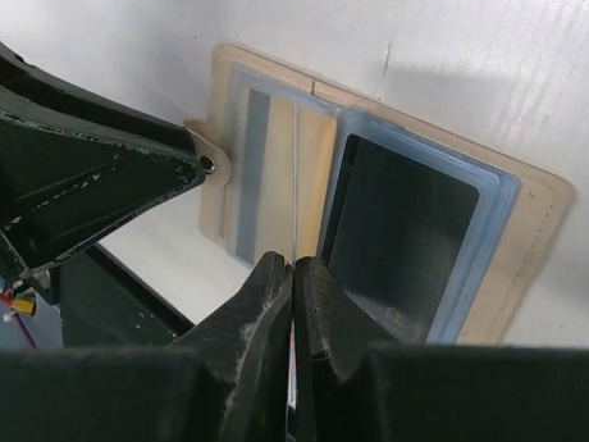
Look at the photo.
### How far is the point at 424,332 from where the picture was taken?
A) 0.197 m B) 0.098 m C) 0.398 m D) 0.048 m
A)

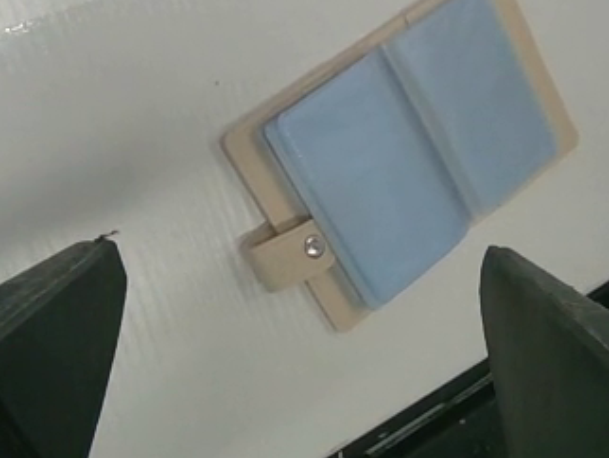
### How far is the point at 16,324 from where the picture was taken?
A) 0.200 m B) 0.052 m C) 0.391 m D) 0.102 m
D)

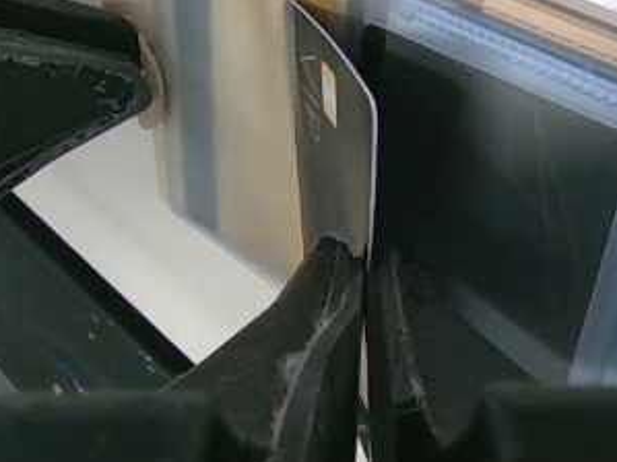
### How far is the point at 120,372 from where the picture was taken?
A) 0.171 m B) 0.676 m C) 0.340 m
C)

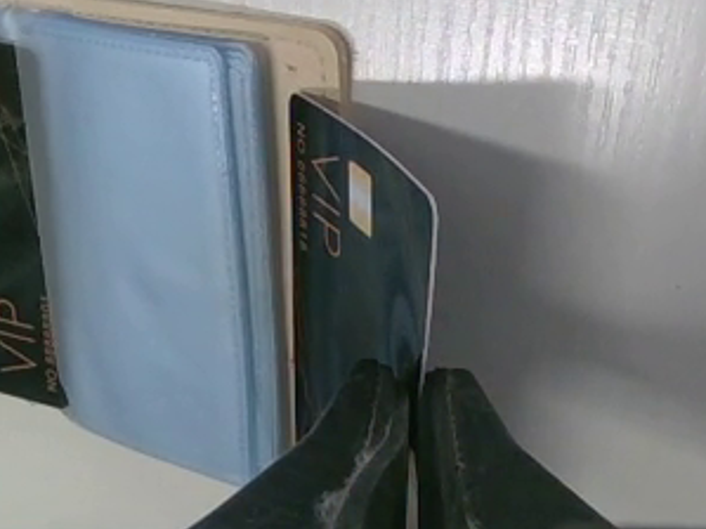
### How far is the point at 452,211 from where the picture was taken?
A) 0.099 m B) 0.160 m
B)

